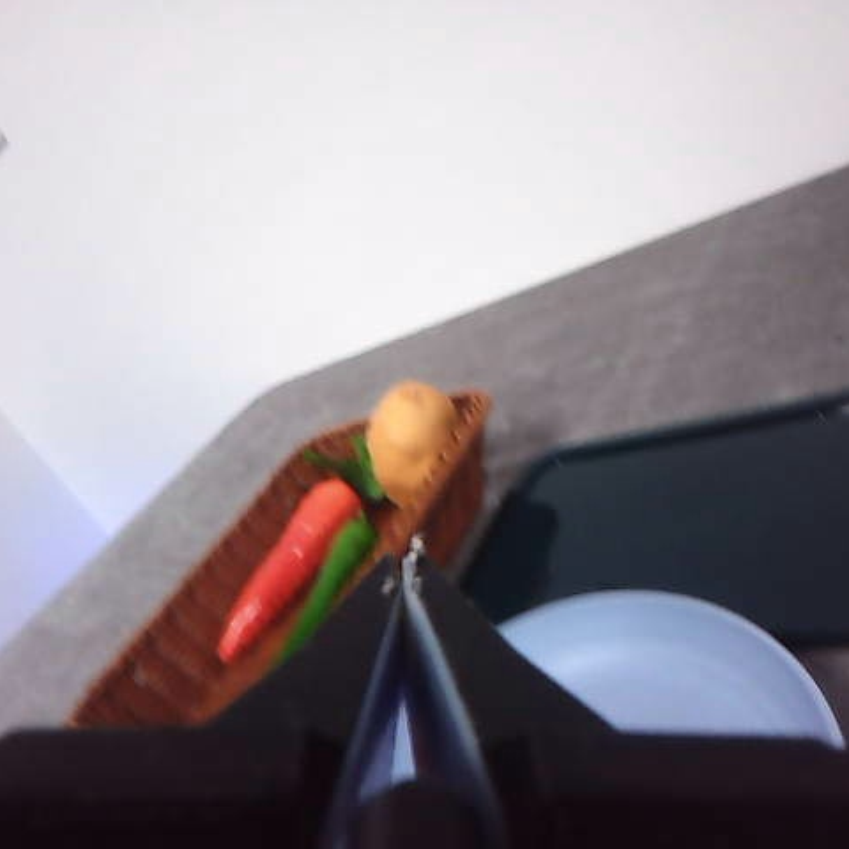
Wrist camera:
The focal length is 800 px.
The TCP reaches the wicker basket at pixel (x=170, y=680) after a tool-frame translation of 5.7 in left, 10.2 in down and 11.9 in forward.
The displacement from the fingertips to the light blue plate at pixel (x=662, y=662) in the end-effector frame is 4.3 in right, 5.7 in down and 6.8 in forward.
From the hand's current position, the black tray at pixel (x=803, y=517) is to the right.
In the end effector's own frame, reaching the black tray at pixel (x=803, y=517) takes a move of 7.0 in right, 3.8 in down and 8.5 in forward.
